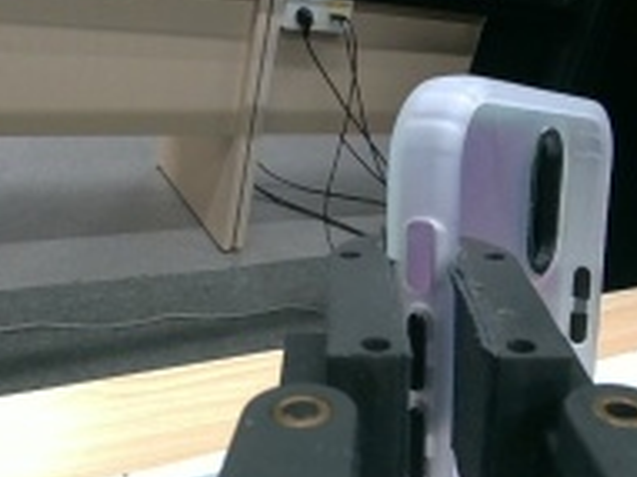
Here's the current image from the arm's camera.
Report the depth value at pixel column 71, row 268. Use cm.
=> ~175.6 centimeters
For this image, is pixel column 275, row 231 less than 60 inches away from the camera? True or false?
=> False
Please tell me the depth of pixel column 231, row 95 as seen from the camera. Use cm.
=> ~172.1 centimeters
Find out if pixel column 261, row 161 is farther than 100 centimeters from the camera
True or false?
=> True
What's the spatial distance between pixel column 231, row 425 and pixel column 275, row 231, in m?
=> ~1.668 meters
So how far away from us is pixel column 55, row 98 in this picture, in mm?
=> ~1563 millimeters
